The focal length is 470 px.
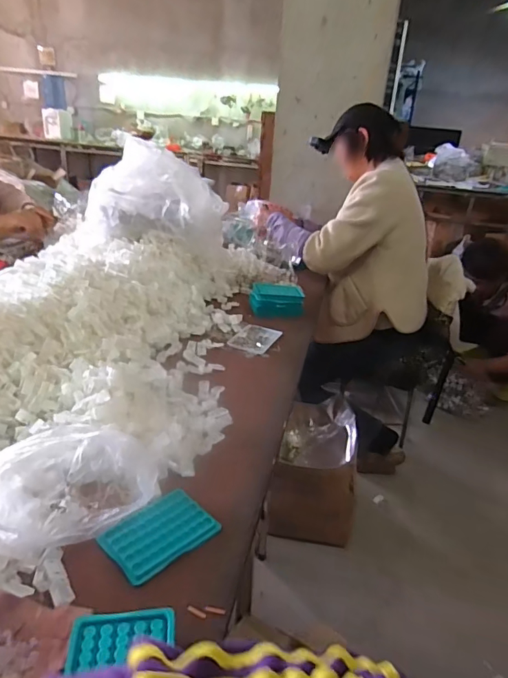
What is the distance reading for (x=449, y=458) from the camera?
7.047 ft

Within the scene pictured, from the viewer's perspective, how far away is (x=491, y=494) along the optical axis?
1.958 m

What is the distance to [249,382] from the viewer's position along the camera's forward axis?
0.925 meters

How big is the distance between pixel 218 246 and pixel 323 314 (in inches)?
16.93

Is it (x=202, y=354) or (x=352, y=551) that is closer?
(x=202, y=354)

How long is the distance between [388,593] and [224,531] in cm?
107.9

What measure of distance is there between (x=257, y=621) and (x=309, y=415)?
716mm

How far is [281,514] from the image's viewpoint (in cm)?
130.6

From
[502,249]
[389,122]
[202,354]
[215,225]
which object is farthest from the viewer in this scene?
[502,249]

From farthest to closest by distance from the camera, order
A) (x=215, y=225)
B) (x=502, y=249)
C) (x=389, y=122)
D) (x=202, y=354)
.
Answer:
(x=502, y=249) → (x=389, y=122) → (x=215, y=225) → (x=202, y=354)

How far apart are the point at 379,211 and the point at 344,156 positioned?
0.297m

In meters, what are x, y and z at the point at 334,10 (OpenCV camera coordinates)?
(0.318, -1.288, 1.835)

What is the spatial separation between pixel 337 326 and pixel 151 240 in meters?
0.675

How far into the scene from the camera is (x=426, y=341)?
1.673 metres

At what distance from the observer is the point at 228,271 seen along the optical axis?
1.481 m

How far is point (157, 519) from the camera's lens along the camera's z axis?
0.601 metres

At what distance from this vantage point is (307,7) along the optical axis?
1846 millimetres

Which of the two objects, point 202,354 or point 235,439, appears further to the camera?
point 202,354

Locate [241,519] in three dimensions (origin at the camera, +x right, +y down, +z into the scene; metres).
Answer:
(-0.016, 0.240, 0.620)

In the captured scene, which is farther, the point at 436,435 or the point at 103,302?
the point at 436,435

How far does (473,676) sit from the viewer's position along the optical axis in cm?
125.1

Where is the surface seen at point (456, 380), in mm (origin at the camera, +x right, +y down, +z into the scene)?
(940, 194, 2176)

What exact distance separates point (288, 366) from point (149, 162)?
0.683m
